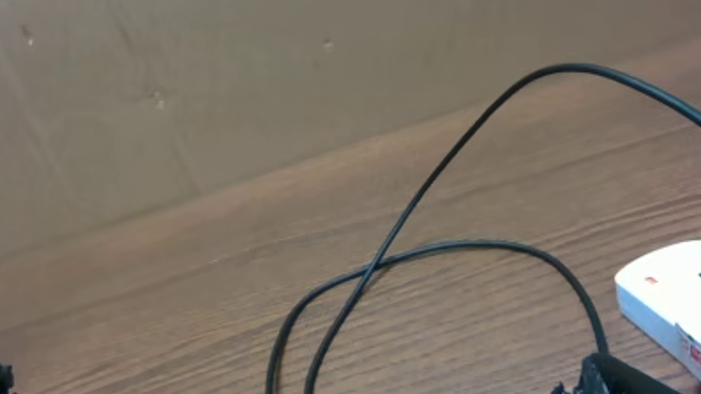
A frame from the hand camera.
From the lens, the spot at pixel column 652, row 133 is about 18 inches away.
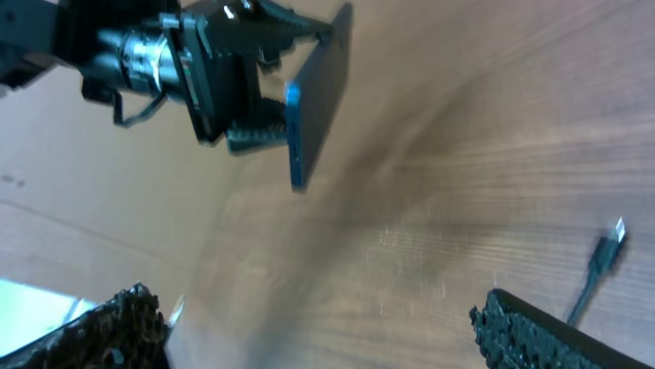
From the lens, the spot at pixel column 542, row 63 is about 11 inches away.
